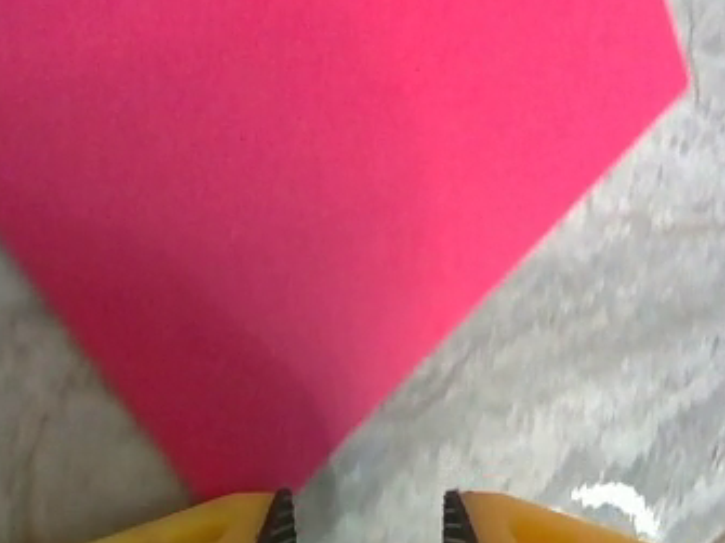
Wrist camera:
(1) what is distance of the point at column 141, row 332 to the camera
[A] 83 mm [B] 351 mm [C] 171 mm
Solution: A
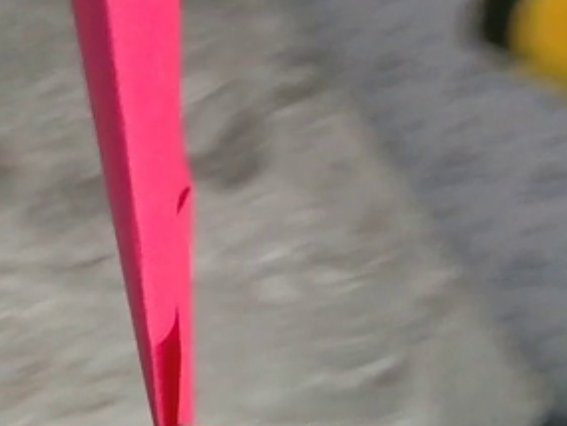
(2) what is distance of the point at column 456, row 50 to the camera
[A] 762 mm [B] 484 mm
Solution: A
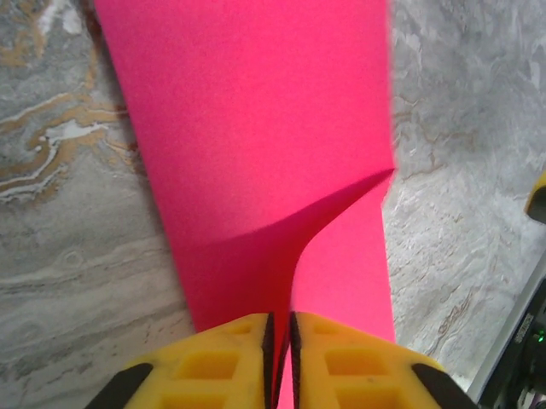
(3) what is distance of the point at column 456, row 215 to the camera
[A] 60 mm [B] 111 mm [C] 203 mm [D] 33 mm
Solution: C
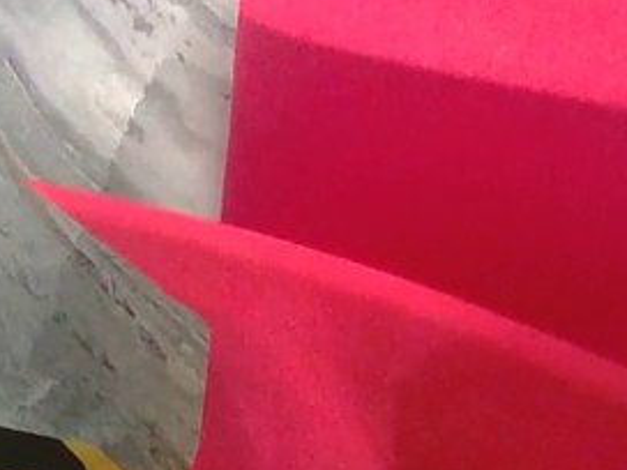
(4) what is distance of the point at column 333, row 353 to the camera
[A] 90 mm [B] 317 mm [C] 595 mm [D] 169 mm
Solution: A
